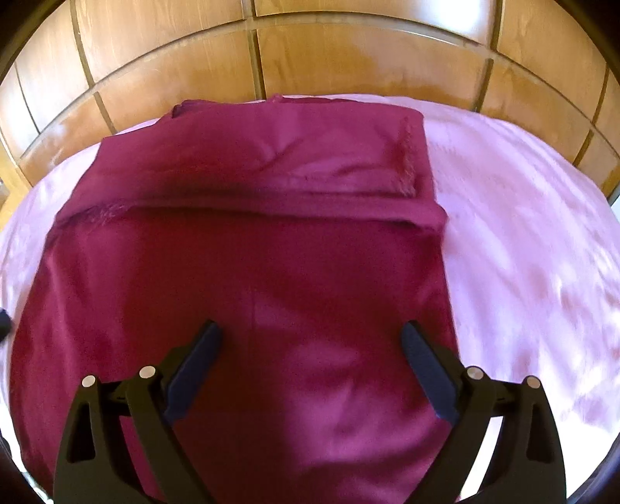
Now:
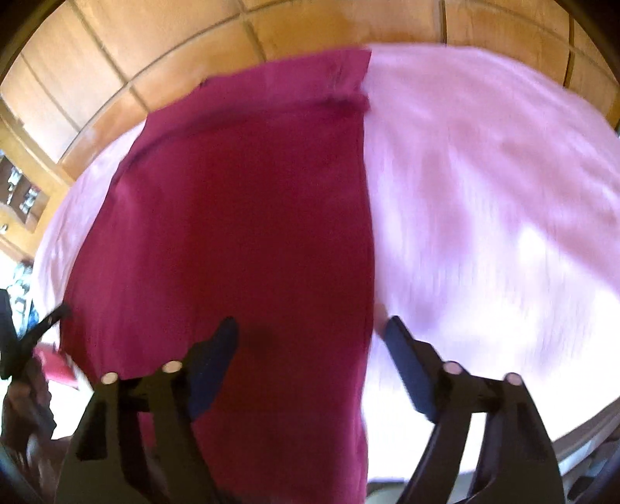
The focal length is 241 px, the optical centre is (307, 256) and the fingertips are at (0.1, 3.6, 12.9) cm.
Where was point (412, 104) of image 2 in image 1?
[482, 224]
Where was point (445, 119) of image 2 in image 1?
[521, 264]
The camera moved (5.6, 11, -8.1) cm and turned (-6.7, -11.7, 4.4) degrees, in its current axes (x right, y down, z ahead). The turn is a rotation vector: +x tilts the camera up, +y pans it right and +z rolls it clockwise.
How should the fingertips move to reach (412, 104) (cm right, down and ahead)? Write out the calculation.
Same point in image 1: (482, 224)
Lens distortion: too large to triangulate
Depth ≈ 19.0 cm
Right of the camera ≈ 10.6 cm
Down from the camera ≈ -15.3 cm
From the fingertips = (right, down, depth) - fingertips = (10.6, -15.3, 19.0) - (0.1, 3.6, 12.9) = (10.5, -18.9, 6.1) cm
If I closed now, would that point be between the fingertips? no
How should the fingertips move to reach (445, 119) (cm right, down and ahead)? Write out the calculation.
Same point in image 1: (521, 264)
Lens distortion: too large to triangulate
Depth ≈ 17.3 cm
Right of the camera ≈ 13.1 cm
Down from the camera ≈ -13.0 cm
From the fingertips = (right, down, depth) - fingertips = (13.1, -13.0, 17.3) - (0.1, 3.6, 12.9) = (13.0, -16.6, 4.4) cm
If I closed now, would that point be between the fingertips? no
